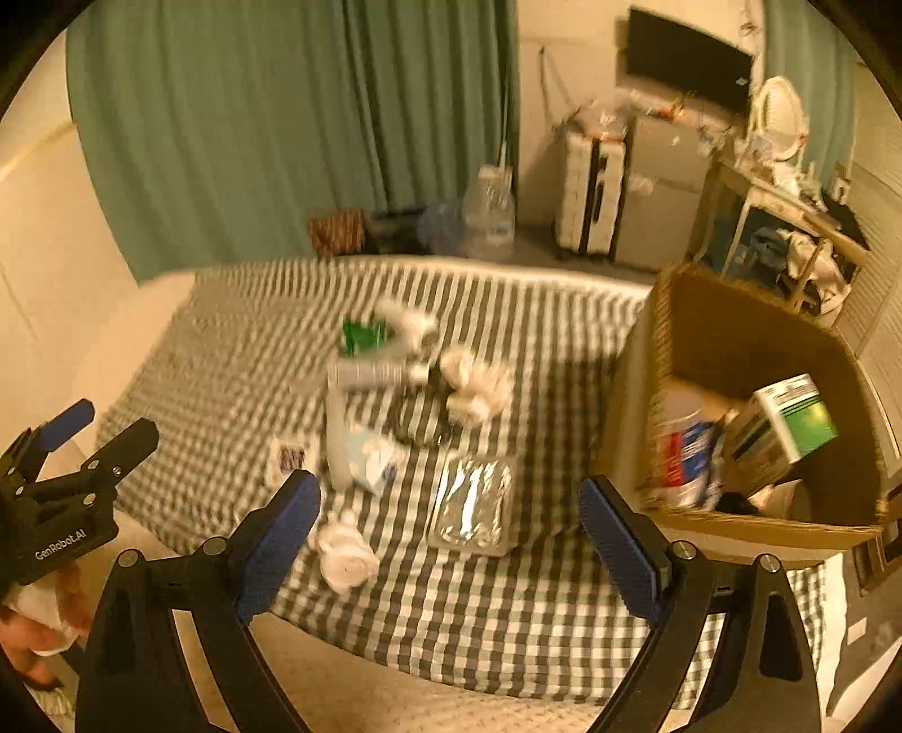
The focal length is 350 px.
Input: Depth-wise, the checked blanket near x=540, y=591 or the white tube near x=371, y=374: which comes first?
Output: The checked blanket.
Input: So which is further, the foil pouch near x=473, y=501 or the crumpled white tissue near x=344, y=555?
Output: The foil pouch.
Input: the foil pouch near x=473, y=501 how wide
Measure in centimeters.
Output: About 7 centimeters.
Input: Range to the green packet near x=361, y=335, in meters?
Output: About 0.40 meters.
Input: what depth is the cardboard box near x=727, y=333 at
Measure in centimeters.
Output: About 27 centimeters.
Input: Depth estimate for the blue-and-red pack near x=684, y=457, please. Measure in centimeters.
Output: About 21 centimeters.
